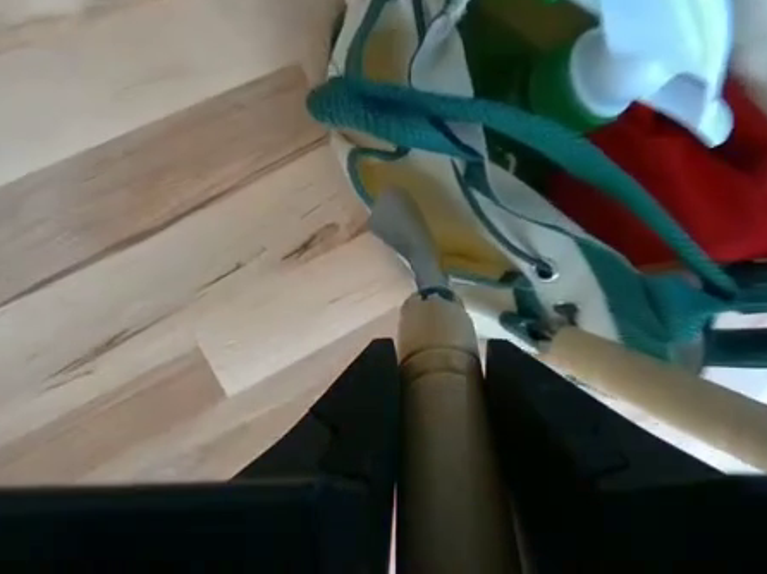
<question>Shifting my gaze from the green-and-white spray bottle at (642, 33) to the trowel at (435, 327) in this shot, do my eyes move right or left?
A) left B) right</question>
<answer>A</answer>
<question>To keep the green-and-white spray bottle at (642, 33) in the shot while discarding one half, left or right, which half goes?
A) left B) right</question>
<answer>A</answer>
